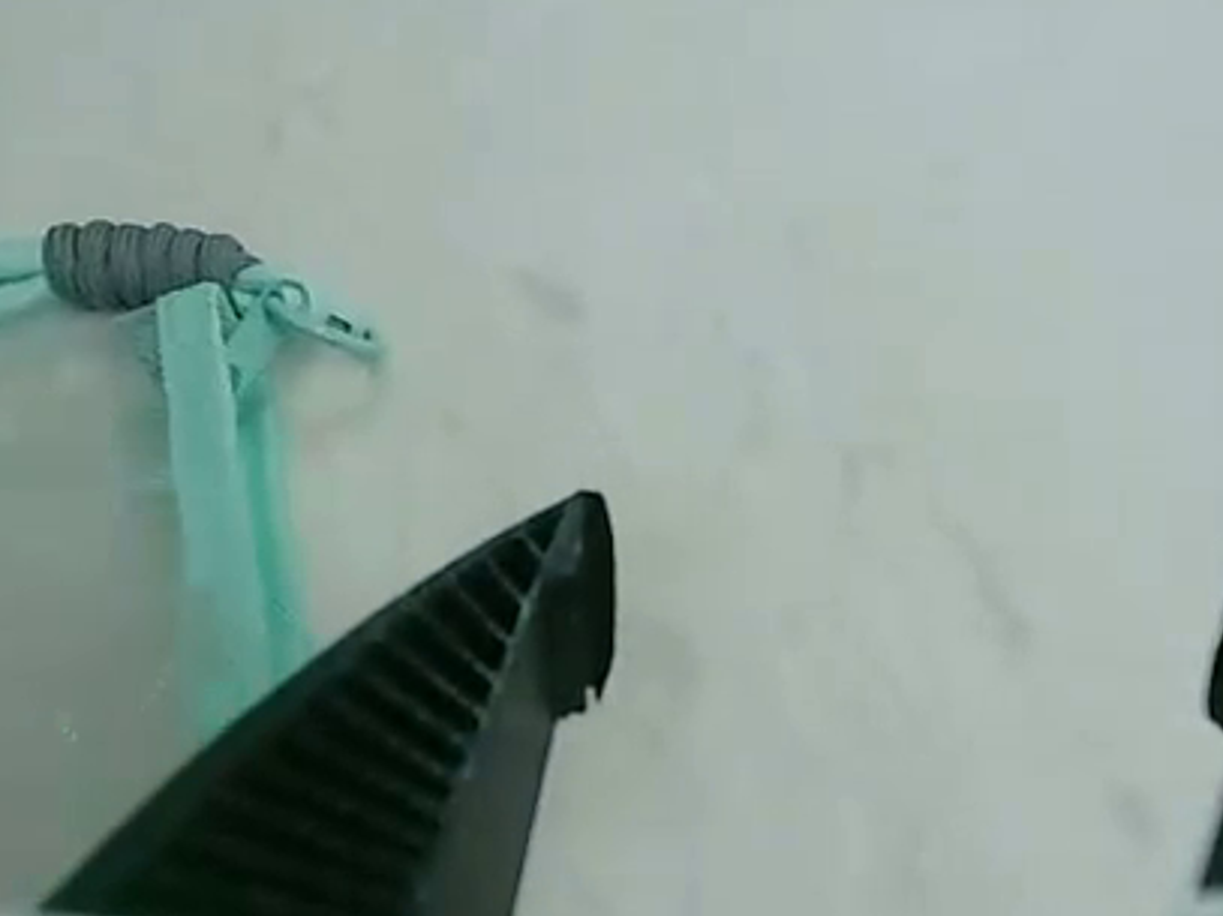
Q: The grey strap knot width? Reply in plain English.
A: 1.4 centimeters
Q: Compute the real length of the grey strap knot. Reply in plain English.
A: That's around 3.9 centimeters.
